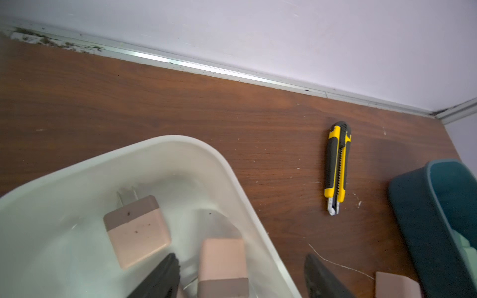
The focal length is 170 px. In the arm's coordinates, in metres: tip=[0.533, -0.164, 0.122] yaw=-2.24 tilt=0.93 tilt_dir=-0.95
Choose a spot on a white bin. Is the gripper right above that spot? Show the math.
White bin: pixel (226, 165)
Spot straight below the gripper: (213, 250)
Offset right in the image ≈ 0.000 m
Offset up in the image ≈ 0.063 m
Image right, in the arm's axes = (cos(yaw), sin(yaw)) = (cos(-2.24), sin(-2.24)) = (-0.620, -0.784)
Image up, in the arm's axes = (-sin(yaw), cos(yaw)) = (0.784, -0.620)
Move = offset right × image right + offset up × image up = 0.000 × (-0.620, -0.784) + 0.063 × (0.784, -0.620) = (0.049, -0.039) m
New position = tip + move = (0.533, -0.164) + (0.049, -0.039) = (0.582, -0.203) m
Length of the move = √(0.049² + (-0.039)²) = 0.063 m
Lined up (within 0.02 m)? 0.063 ≥ 0.02, so no
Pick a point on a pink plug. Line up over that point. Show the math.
Pink plug: pixel (223, 266)
Spot straight below the gripper: (213, 250)
Offset right in the image ≈ 0.009 m
Offset up in the image ≈ -0.012 m
Image right, in the arm's axes = (cos(yaw), sin(yaw)) = (cos(-2.24), sin(-2.24)) = (-0.620, -0.784)
Image up, in the arm's axes = (-sin(yaw), cos(yaw)) = (0.784, -0.620)
Move = offset right × image right + offset up × image up = 0.009 × (-0.620, -0.784) + (-0.012) × (0.784, -0.620) = (-0.015, 0.000) m
New position = tip + move = (0.533, -0.164) + (-0.015, 0.000) = (0.518, -0.164) m
Length of the move = √((-0.015)² + 0.000²) = 0.015 m
Lined up already (within 0.02 m)? 0.015 < 0.02, so yes
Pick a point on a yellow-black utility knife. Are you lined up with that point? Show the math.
Yellow-black utility knife: pixel (337, 167)
Spot straight below the gripper: (213, 250)
Offset right in the image ≈ 0.196 m
Offset up in the image ≈ 0.107 m
Image right, in the arm's axes = (cos(yaw), sin(yaw)) = (cos(-2.24), sin(-2.24)) = (-0.620, -0.784)
Image up, in the arm's axes = (-sin(yaw), cos(yaw)) = (0.784, -0.620)
Move = offset right × image right + offset up × image up = 0.196 × (-0.620, -0.784) + 0.107 × (0.784, -0.620) = (-0.038, -0.220) m
New position = tip + move = (0.533, -0.164) + (-0.038, -0.220) = (0.495, -0.384) m
Length of the move = √((-0.038)² + (-0.220)²) = 0.223 m
Lined up (within 0.02 m)? 0.223 ≥ 0.02, so no
